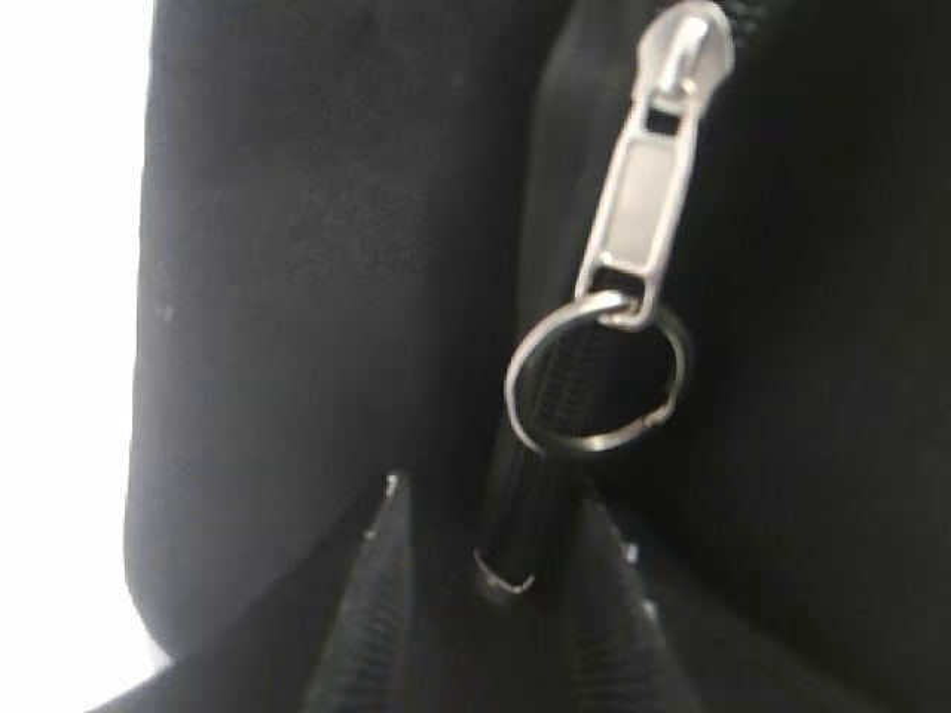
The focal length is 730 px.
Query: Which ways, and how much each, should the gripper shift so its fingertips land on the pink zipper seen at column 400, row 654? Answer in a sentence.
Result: This image doesn't seem to have a pink zipper in it.
